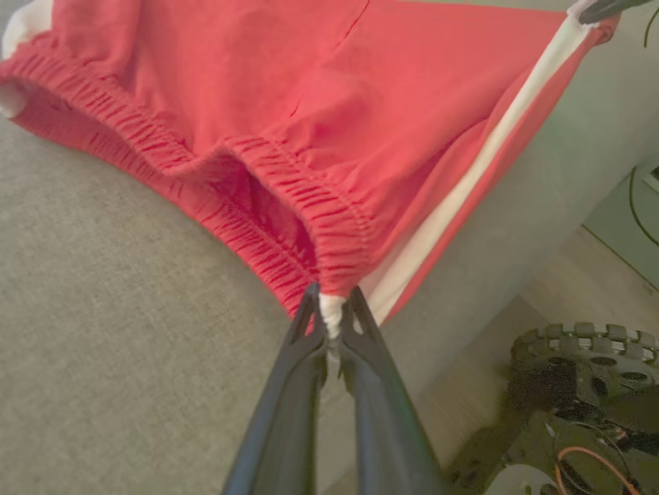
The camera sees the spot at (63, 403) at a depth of 116mm.
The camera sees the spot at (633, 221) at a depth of 695mm.
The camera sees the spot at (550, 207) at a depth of 248mm.
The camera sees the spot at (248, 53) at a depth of 179mm.
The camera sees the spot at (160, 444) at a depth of 122mm.
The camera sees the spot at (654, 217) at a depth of 662mm.
